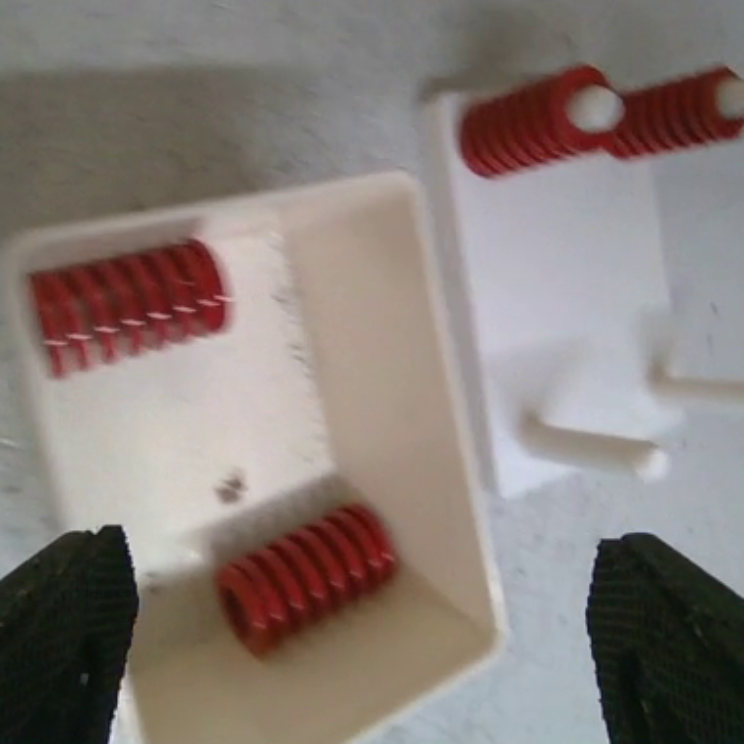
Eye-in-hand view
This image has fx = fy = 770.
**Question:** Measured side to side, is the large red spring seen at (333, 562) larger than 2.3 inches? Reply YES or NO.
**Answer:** NO

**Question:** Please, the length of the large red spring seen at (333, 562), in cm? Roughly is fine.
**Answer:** Estimated 6 centimeters.

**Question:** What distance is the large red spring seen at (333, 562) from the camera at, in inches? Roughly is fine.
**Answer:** It's roughly 9 inches from the lens.

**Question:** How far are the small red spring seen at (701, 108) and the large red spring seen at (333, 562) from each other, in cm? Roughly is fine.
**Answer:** Somewhere around 22 centimeters.

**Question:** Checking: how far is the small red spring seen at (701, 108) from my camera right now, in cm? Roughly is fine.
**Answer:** Its depth is about 29 centimeters.

